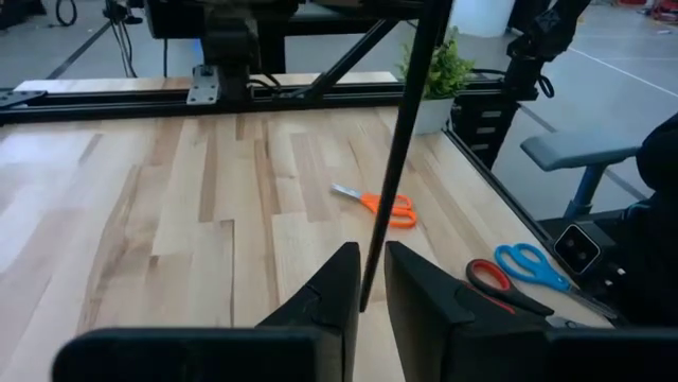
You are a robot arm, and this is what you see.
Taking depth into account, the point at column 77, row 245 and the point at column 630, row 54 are 5587 mm apart.
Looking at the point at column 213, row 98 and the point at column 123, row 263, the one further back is the point at column 213, row 98.
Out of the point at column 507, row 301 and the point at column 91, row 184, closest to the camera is the point at column 507, row 301.
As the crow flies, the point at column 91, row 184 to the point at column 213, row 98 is 253 mm.
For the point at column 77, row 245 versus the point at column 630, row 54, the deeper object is the point at column 630, row 54.
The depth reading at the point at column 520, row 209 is 469 mm.
